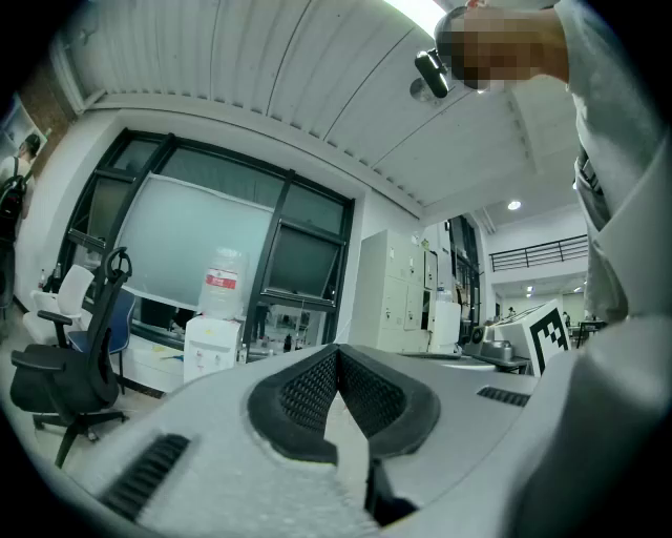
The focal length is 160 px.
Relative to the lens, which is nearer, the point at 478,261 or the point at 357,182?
the point at 357,182

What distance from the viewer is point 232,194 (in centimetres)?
148.8

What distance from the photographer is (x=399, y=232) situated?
2.122 meters

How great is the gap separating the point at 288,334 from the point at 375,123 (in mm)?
2536

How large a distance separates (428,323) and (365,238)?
113.3 centimetres

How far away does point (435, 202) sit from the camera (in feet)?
7.367

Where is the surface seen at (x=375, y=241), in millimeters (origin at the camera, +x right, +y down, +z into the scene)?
(386, -249, 1528)

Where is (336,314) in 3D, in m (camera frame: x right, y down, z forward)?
(0.003, 0.557, 1.771)

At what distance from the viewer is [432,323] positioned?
56.02 inches

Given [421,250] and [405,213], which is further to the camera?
[405,213]

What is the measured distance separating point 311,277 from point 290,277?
0.251 metres

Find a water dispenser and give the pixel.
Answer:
(211, 345)

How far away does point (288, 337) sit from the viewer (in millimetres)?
1753

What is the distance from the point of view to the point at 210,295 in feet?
2.495

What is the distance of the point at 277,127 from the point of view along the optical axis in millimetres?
1358

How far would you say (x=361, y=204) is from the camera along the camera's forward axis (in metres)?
1.953

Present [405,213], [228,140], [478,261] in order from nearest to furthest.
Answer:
[228,140] < [405,213] < [478,261]

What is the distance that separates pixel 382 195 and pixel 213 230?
6.956 ft
